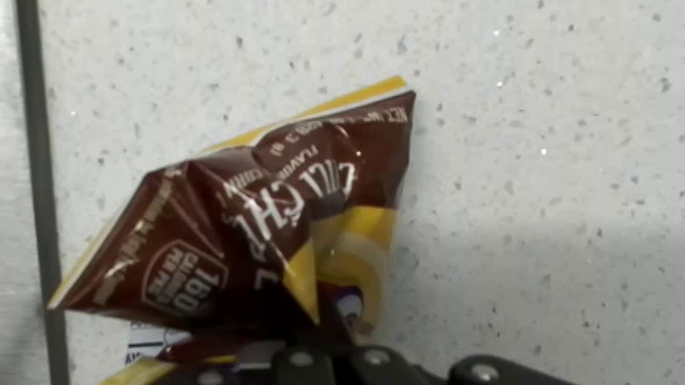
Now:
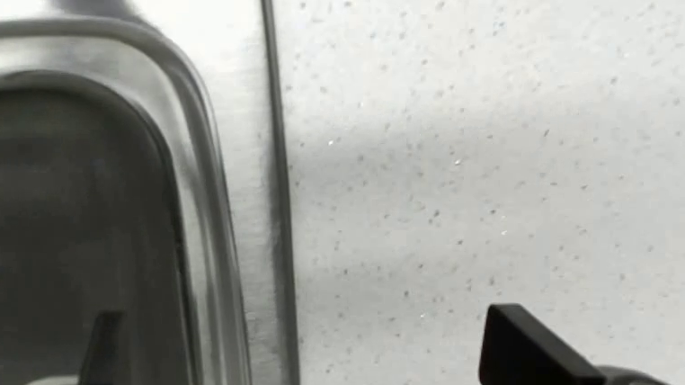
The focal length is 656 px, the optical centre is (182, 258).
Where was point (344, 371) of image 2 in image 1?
[129, 167]
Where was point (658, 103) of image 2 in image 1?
out of view
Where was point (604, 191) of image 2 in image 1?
out of view
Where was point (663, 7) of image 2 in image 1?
out of view
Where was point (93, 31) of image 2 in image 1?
out of view
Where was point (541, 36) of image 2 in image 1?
out of view
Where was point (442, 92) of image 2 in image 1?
out of view
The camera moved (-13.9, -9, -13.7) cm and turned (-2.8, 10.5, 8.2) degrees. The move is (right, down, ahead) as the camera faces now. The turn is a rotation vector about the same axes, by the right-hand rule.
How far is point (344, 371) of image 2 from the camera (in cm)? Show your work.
Match in image 1: (129, 167)
Lens distortion: small
Without the rotation = (129, 167) rotated by (2.8, -10.5, -8.2) degrees = (-11, 148)
Parallax in x = -11 - 344 = -355 px
Pixels from centre = -11 - 182 = -193 px
Depth = (focal length * move right - pixels from centre * move ahead) / parallax = (656 * (-13.9) - (-193) * (-13.7)) / (-355) = (-9118.4 - 2644.1) / (-355) = -11762.5 / (-355) = 33.1 cm
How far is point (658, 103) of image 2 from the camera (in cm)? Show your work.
Match in image 1: out of view, so can't triangulate
Depth ~ 32.3 cm
